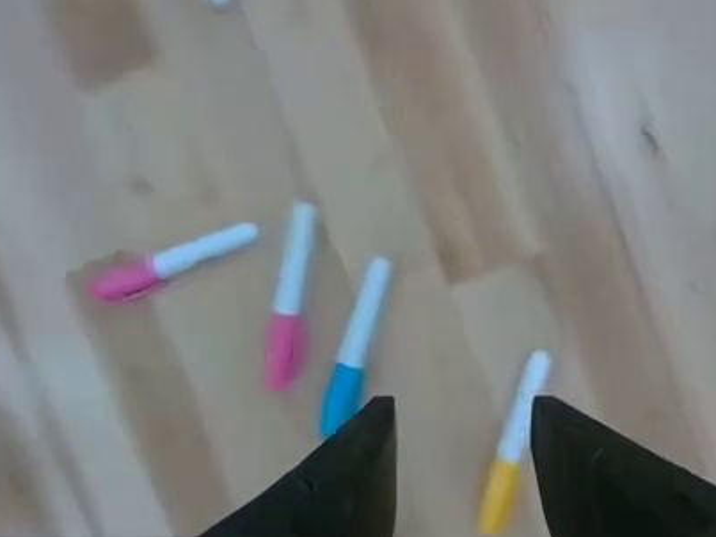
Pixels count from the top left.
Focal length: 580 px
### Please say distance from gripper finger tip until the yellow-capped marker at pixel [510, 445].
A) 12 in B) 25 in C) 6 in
C) 6 in

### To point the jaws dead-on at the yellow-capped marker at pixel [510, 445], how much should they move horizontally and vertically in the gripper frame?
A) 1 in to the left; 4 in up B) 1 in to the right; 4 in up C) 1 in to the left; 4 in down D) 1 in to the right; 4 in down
D) 1 in to the right; 4 in down

